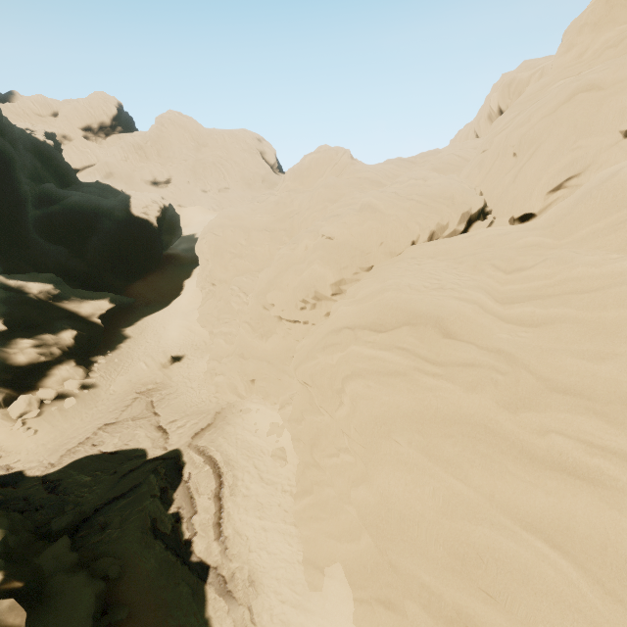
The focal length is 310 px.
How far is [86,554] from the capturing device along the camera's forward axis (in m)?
13.1

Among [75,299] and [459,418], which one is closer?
[459,418]

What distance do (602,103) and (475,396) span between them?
15.2 meters

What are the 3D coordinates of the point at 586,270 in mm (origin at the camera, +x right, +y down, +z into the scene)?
(7799, -1218, 8961)

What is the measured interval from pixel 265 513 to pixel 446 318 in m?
12.1

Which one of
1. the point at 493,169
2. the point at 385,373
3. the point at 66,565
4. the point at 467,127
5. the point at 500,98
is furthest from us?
the point at 467,127

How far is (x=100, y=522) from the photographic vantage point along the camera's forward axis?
14.4 meters

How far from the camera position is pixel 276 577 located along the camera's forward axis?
478 inches

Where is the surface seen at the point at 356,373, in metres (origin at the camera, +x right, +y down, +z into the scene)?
(1.33, 1.89, 9.81)

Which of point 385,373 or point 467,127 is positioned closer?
point 385,373

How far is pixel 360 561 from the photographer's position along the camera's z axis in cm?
1032

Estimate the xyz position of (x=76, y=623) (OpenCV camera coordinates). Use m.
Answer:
(-7.80, 10.22, 10.34)

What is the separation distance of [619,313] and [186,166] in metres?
90.3

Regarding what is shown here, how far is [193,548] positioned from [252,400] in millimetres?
8822

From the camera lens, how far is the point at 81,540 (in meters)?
13.9

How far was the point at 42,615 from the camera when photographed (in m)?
10.5

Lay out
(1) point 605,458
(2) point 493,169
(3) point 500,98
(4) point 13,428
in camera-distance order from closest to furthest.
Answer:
(1) point 605,458 < (2) point 493,169 < (4) point 13,428 < (3) point 500,98

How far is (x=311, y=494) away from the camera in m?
13.7

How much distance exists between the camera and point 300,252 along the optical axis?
782 inches

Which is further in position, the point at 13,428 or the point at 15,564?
the point at 13,428

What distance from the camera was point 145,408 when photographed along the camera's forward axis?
2206cm

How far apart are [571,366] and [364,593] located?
30.2 ft

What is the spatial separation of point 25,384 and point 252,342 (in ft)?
53.5
